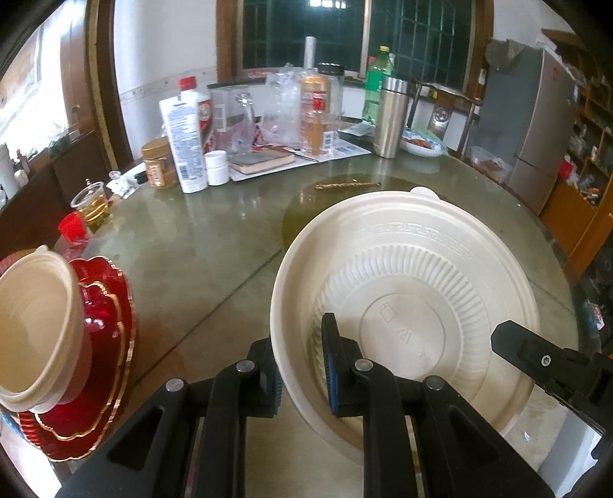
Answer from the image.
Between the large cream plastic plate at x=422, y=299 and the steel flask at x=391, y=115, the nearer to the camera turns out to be the large cream plastic plate.
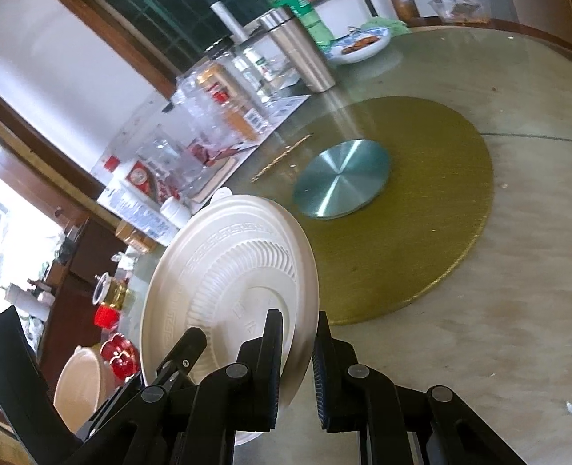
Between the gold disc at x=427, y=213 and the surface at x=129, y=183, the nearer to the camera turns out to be the gold disc at x=427, y=213.
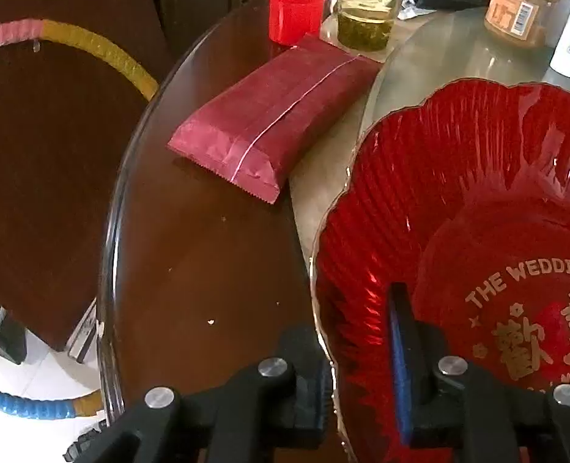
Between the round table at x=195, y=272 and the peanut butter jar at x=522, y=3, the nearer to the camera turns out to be the round table.
